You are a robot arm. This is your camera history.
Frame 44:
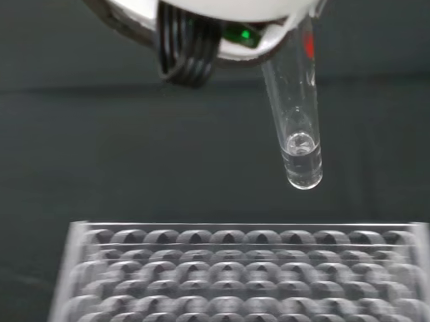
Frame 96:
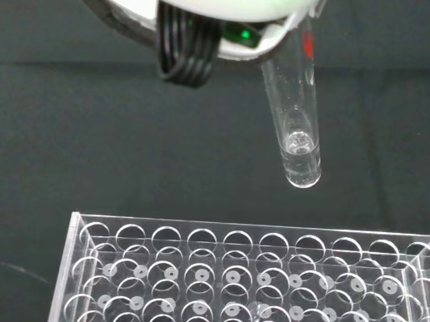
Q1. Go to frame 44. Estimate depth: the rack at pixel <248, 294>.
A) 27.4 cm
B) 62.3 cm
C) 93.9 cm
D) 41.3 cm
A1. D)

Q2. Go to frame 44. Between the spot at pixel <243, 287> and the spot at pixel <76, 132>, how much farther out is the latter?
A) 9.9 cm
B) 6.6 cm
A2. A)

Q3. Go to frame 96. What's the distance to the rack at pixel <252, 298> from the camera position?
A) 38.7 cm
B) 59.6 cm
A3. A)

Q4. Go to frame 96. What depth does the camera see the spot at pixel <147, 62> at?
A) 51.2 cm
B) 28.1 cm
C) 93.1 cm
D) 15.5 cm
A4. A)

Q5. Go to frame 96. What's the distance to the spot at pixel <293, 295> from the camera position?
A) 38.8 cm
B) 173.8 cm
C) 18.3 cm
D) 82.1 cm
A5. A)

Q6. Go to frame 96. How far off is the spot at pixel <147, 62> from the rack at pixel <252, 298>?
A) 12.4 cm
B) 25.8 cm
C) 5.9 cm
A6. B)

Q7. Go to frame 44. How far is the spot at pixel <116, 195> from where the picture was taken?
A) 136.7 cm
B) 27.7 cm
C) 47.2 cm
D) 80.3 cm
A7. C)

